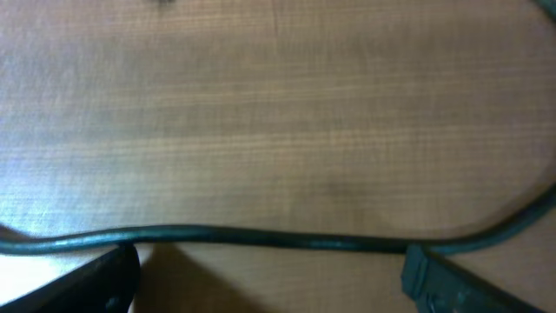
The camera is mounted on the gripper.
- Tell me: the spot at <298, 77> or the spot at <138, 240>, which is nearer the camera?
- the spot at <138, 240>
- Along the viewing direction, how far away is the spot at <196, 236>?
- 4.0 inches
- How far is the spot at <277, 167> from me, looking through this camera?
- 4.4 inches
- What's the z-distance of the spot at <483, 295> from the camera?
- 2.4 inches
